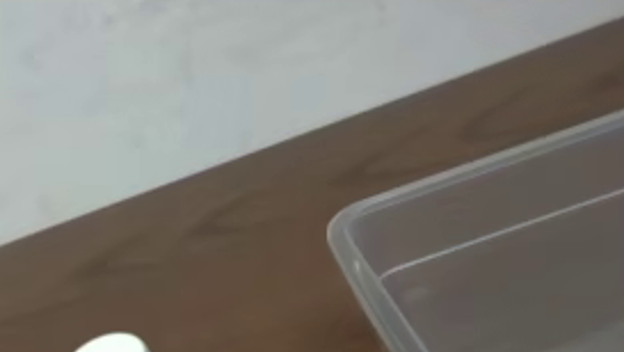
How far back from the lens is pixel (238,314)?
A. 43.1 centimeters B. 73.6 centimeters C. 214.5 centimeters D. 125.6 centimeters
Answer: A. 43.1 centimeters
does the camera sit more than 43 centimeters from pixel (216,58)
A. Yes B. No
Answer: A. Yes
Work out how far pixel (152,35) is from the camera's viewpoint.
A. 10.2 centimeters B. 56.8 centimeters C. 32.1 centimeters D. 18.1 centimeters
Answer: B. 56.8 centimeters
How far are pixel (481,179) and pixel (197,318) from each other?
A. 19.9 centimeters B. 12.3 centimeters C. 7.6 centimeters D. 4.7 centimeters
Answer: A. 19.9 centimeters
